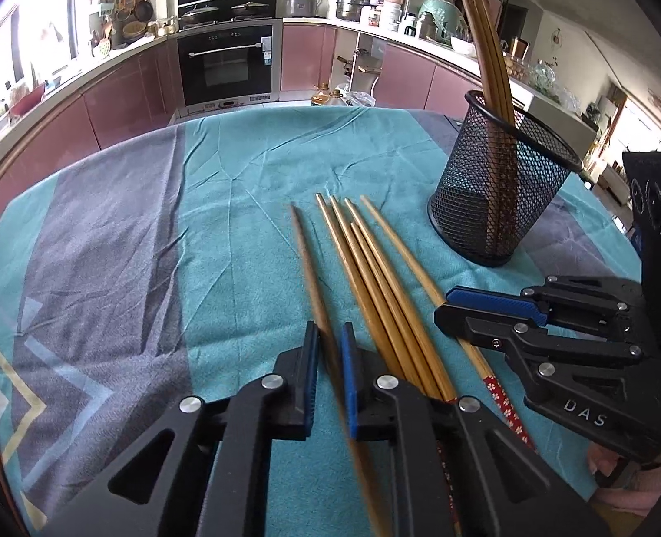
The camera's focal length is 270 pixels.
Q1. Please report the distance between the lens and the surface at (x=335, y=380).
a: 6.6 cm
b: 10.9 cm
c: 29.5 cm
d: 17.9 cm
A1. b

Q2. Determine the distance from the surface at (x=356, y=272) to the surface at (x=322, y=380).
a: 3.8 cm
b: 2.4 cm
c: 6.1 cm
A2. c

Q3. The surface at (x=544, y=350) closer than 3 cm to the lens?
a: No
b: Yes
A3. a

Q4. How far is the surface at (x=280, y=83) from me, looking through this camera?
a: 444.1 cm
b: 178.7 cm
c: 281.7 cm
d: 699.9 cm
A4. b

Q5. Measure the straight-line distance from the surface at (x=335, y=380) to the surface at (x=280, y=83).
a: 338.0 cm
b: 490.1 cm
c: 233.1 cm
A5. c

